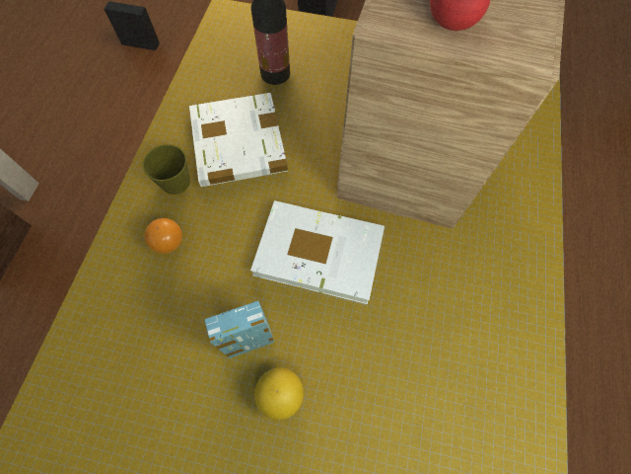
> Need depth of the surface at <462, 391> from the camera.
It's 75.5 centimeters away.
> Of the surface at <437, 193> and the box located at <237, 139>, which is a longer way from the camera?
The box located at <237, 139> lies farther out.
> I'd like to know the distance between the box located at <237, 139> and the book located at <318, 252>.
I'd say 33.6 centimeters.
